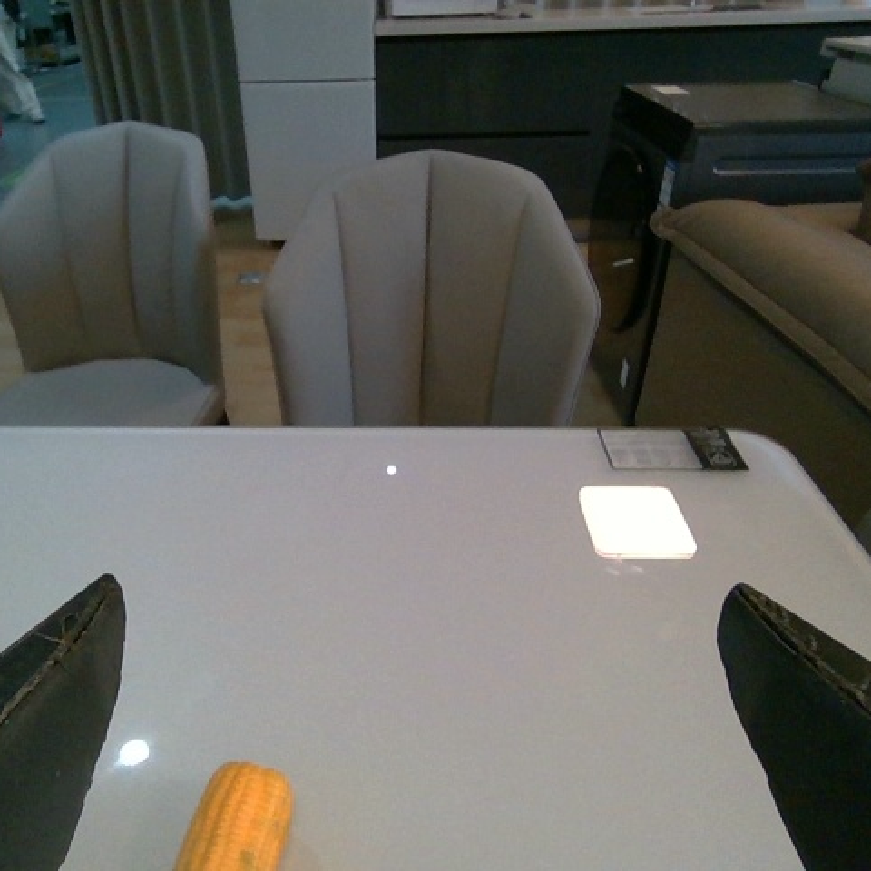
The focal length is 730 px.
Q1. In the camera's picture, would you move the gripper up or down to point at the corn?
A1. The answer is down.

Q2. How far must the jaws travel forward to reach the level of the corn? A rough figure will do.
A2. About 14cm.

Q3. Is the corn left or right of the gripper, and by how much? A rough figure will do.
A3. Probably 7cm left.

